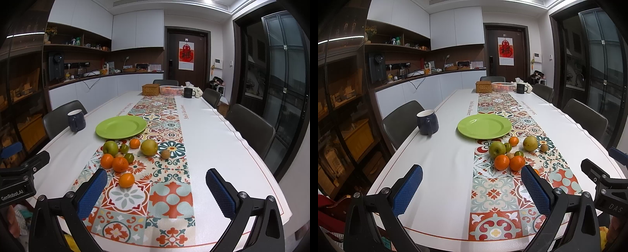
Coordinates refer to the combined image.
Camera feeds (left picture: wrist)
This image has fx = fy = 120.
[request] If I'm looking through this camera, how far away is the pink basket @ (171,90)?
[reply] That's 113.4 cm.
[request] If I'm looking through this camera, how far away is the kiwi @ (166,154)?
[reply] That's 32.8 cm.
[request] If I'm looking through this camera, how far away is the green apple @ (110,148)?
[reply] That's 31.4 cm.
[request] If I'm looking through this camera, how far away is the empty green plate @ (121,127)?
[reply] That's 50.4 cm.
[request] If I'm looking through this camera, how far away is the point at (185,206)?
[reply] That's 20.6 cm.
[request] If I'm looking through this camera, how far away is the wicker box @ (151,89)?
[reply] That's 111.6 cm.
